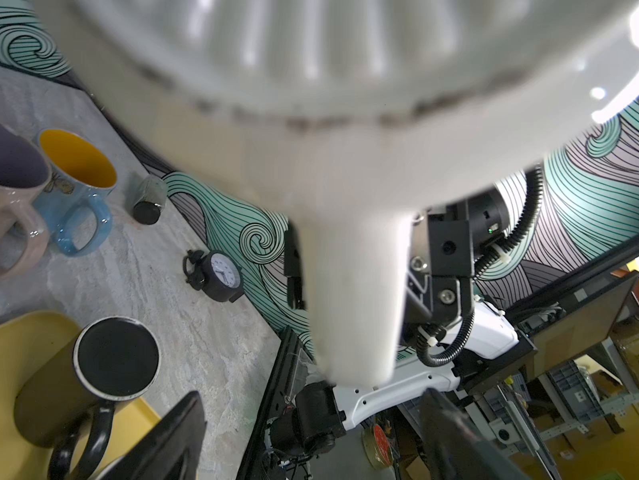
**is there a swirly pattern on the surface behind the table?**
yes, with teal swirls

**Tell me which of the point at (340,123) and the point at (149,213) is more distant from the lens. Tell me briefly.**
I'd go with the point at (149,213).

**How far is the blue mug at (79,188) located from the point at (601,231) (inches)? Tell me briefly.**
39.3 in

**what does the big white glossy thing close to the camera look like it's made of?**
glazed ceramic, by the look of it

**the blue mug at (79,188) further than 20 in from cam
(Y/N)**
N.

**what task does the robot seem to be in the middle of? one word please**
grasping

